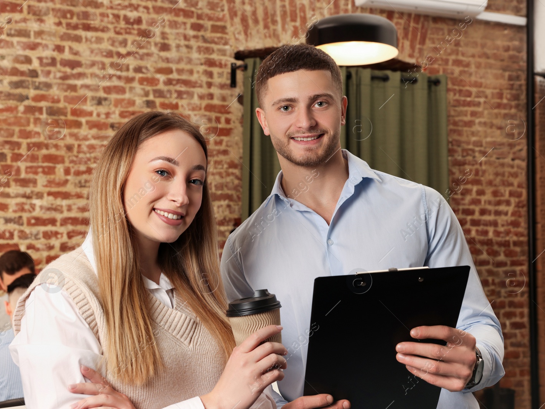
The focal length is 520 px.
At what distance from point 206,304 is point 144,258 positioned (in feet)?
0.70

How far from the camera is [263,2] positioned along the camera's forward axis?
13.0 ft

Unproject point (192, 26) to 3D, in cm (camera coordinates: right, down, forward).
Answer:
(-60, -134, 393)

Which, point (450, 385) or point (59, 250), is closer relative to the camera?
point (450, 385)

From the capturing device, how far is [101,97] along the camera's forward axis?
12.3 ft

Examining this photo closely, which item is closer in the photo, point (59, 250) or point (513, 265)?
point (59, 250)

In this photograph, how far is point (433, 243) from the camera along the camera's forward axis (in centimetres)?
165

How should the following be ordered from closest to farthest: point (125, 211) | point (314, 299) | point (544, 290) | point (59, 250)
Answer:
point (314, 299) < point (125, 211) < point (59, 250) < point (544, 290)

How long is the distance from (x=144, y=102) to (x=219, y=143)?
0.62m

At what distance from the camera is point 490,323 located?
157cm

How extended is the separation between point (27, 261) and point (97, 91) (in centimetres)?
128

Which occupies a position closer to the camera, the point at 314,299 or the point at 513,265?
the point at 314,299

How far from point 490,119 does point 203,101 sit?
2.49m

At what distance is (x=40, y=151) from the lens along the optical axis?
11.9 ft

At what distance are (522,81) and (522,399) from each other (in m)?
2.76

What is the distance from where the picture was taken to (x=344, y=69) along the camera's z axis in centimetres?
416

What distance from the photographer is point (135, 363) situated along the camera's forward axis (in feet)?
3.95

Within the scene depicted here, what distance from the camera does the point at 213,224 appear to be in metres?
1.60

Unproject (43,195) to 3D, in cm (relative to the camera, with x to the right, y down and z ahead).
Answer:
(-159, -6, 363)

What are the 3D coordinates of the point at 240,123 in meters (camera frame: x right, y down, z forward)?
(-0.25, -0.63, 4.05)

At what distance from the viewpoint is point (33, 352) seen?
3.58 feet

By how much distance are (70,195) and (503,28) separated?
12.6ft

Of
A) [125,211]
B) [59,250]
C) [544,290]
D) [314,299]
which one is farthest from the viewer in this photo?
[544,290]
